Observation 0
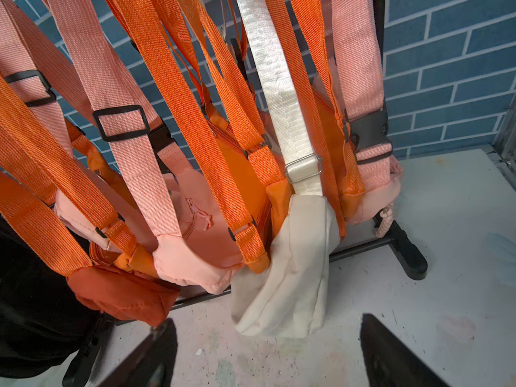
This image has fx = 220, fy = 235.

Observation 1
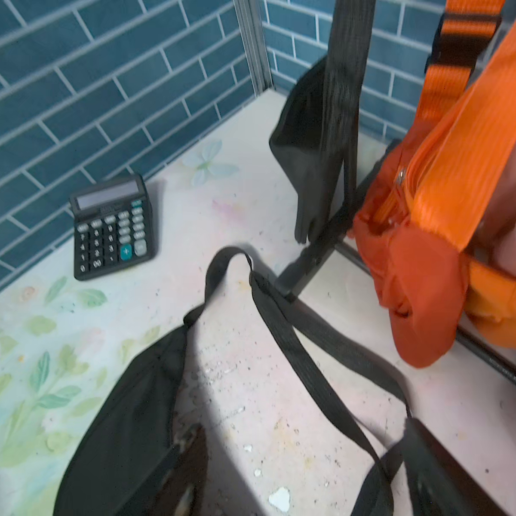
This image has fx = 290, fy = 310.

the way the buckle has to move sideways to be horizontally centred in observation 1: left.
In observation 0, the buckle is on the left.
